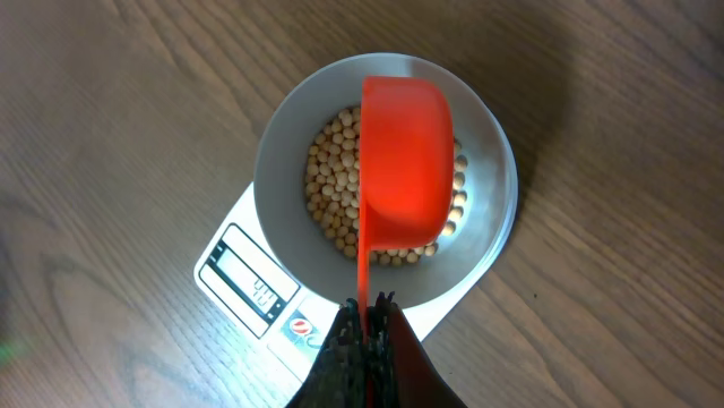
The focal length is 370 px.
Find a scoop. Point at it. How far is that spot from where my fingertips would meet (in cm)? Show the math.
Where the fingertips would meet: at (357, 337), depth ≈ 9.5 cm
Scoop: at (405, 122), depth ≈ 11.0 cm
Forward = object depth - fingertip depth = 11.0 - 9.5 = 1.5 cm
Right of the fingertips ≈ 1.4 cm
Down from the fingertips ≈ -5.9 cm
Distance = sqrt(forward^2 + right^2 + down^2) = sqrt(1.5^2 + 1.4^2 + (-5.9)^2) = 6.2 cm
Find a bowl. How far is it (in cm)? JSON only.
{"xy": [328, 92], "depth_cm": 18.6}
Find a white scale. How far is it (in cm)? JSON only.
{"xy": [275, 309], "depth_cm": 25.2}
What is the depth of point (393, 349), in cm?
6.7
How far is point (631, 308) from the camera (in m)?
0.217
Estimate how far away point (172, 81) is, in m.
0.293
